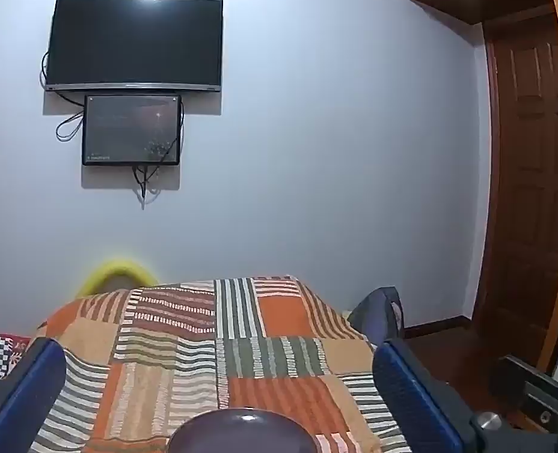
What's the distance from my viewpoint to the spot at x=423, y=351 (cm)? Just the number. 194.5
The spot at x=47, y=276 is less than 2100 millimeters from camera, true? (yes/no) yes
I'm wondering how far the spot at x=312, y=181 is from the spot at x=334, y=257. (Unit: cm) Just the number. 39.9
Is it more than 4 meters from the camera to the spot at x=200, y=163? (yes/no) no
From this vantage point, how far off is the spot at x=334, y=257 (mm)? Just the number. 1839
